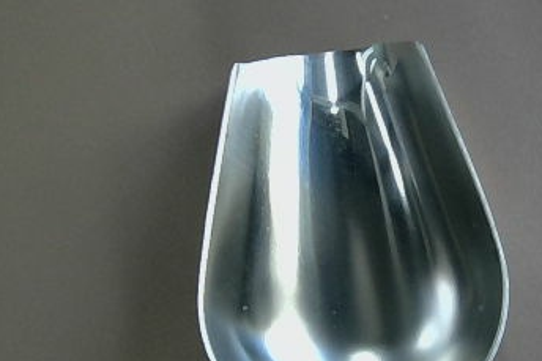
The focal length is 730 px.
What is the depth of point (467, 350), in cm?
23.1
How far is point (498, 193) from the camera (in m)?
0.270
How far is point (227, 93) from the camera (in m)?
0.258
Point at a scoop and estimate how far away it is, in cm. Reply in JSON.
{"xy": [355, 278], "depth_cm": 24.8}
